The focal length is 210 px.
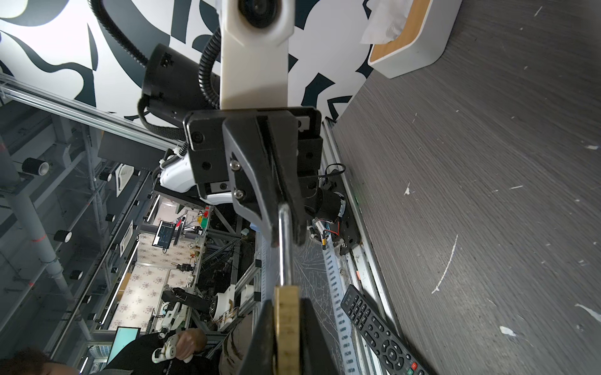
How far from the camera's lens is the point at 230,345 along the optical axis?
0.865 meters

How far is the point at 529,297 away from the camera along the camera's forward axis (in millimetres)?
199

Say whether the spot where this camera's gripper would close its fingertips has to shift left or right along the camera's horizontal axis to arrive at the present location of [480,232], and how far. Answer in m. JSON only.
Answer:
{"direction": "right", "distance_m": 0.227}

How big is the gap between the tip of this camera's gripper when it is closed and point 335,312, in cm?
37.4

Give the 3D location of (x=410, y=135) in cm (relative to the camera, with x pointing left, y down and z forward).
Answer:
(-21.6, -9.0, 36.9)

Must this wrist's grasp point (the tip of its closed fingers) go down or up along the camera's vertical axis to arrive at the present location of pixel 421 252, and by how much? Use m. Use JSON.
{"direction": "down", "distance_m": 0.034}

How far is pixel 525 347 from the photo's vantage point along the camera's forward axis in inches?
7.62

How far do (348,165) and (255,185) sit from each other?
0.434m

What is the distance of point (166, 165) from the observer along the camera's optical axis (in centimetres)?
38.6

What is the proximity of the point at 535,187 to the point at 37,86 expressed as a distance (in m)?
1.007

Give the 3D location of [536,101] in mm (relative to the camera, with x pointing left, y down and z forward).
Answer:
(-274, -91, 232)

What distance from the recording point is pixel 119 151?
73.1cm

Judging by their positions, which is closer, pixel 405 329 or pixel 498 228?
pixel 498 228

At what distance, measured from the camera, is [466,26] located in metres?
0.328

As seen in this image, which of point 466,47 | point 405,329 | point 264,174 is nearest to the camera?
point 264,174

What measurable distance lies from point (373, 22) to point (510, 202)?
36.8 centimetres

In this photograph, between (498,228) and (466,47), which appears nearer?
(498,228)

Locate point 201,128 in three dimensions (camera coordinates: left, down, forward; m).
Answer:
(0.054, -0.036, 0.132)

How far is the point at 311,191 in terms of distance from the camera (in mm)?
180

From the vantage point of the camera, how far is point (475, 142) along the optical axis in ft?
0.902

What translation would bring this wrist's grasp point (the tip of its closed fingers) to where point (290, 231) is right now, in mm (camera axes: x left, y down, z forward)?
(-2, -34, -7)

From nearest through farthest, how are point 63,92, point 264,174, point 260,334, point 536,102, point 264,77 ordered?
1. point 260,334
2. point 264,174
3. point 264,77
4. point 536,102
5. point 63,92

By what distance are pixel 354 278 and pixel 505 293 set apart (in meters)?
0.211

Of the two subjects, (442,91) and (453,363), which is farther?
(442,91)

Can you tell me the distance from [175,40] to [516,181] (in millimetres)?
671

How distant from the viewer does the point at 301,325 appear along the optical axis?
0.074 metres

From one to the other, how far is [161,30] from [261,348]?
2.117 feet
